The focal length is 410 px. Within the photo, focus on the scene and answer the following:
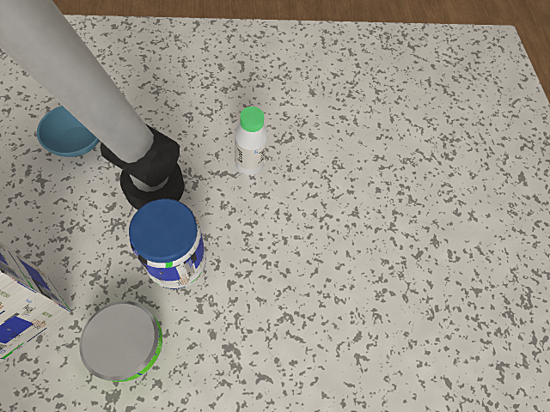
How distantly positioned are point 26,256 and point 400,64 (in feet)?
2.13

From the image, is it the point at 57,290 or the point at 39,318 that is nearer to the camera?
the point at 39,318

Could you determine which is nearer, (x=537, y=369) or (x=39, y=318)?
(x=39, y=318)

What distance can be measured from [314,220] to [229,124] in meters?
0.20

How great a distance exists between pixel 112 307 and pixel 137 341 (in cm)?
4.9

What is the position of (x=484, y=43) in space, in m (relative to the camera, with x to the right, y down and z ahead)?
(0.390, -0.304, 0.760)

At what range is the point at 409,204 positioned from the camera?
0.59 m

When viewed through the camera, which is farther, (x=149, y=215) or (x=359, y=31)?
(x=359, y=31)

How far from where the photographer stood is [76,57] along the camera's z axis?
29.7 cm

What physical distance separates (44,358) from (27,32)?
0.37m

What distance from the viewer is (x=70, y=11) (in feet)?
5.80

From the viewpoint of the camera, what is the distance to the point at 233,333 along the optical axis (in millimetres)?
496

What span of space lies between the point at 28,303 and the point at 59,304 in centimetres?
5.0

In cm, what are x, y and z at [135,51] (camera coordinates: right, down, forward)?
(-23.2, -25.8, 67.9)

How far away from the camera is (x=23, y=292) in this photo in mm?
388

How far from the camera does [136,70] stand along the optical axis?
26.00 inches

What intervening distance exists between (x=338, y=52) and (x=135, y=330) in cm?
55.4

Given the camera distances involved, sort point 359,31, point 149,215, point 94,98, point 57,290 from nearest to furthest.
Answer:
point 94,98, point 149,215, point 57,290, point 359,31

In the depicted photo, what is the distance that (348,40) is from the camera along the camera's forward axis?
0.73 meters

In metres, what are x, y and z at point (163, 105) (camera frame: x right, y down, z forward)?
(-0.173, -0.157, 0.635)

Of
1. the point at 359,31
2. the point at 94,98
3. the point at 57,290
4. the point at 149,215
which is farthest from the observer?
the point at 359,31

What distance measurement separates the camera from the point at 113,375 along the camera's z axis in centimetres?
43.3

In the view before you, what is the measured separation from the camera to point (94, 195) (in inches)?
22.01
